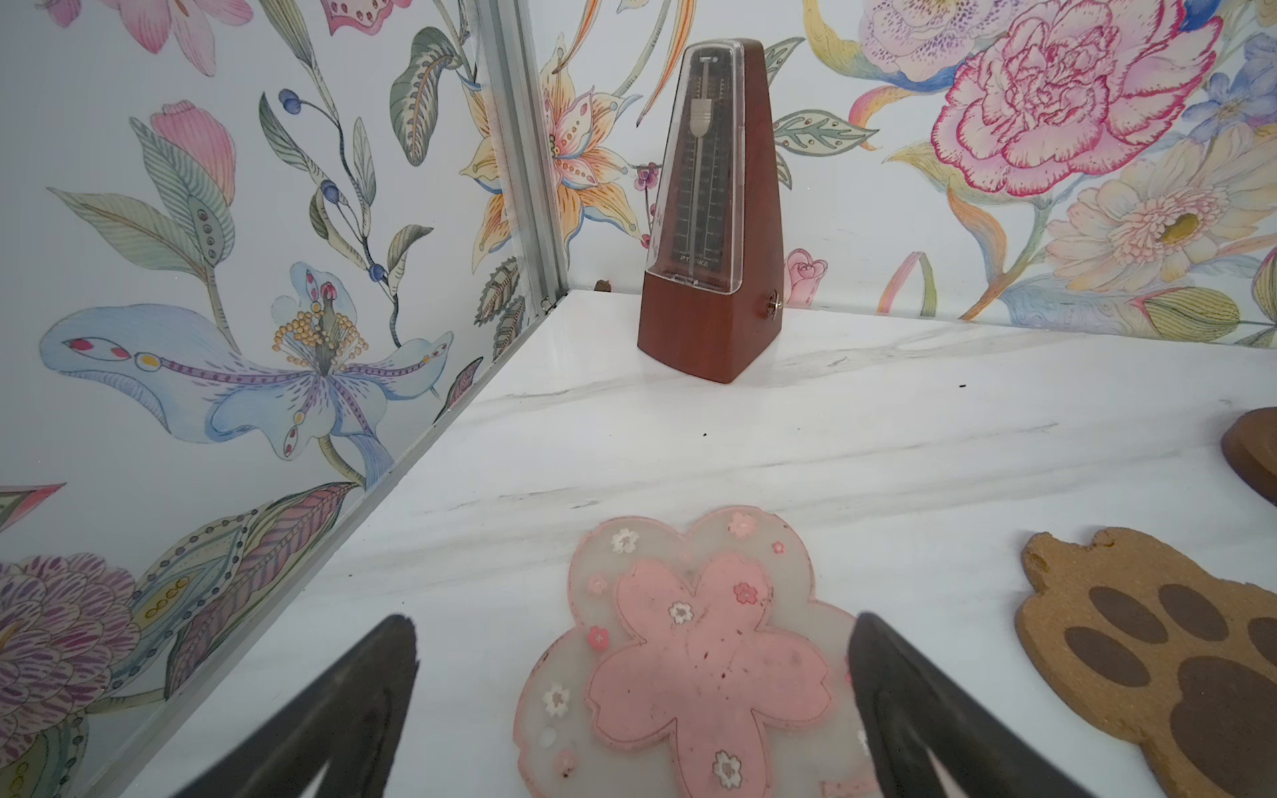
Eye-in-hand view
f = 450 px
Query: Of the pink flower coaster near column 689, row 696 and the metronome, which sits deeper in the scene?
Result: the metronome
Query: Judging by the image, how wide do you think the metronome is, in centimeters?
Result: 9.1 cm
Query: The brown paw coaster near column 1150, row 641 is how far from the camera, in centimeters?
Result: 18.3 cm
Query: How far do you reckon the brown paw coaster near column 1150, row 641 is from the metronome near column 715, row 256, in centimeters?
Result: 27.3 cm
